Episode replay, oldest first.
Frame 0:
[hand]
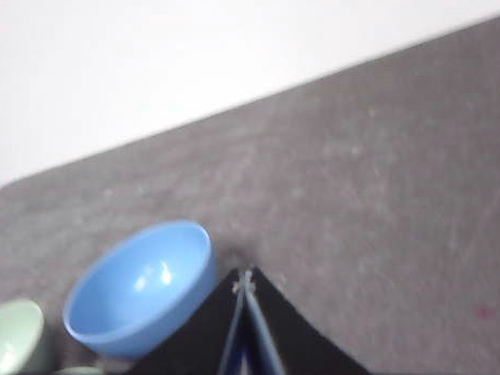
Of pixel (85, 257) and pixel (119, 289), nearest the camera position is pixel (119, 289).
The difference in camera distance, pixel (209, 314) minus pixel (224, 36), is -66 cm.
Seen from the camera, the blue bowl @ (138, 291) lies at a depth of 46 cm.
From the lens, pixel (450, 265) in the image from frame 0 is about 34 cm away.
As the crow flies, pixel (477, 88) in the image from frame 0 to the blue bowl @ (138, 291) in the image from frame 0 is 41 cm.
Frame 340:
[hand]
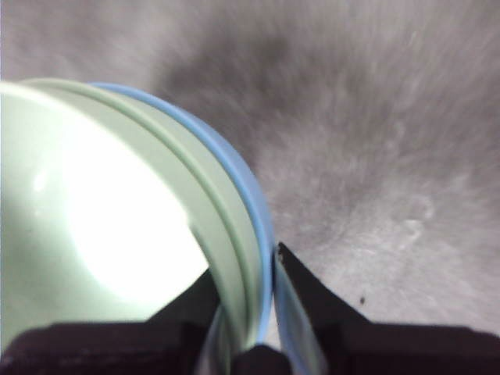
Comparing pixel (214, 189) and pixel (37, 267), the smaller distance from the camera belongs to pixel (214, 189).
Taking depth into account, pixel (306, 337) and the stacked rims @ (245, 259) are 3 cm apart.
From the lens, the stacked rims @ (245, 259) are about 10 cm away.
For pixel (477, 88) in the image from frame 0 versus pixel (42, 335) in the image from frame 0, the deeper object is pixel (477, 88) in the image from frame 0.
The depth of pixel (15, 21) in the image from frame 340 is 23 cm.
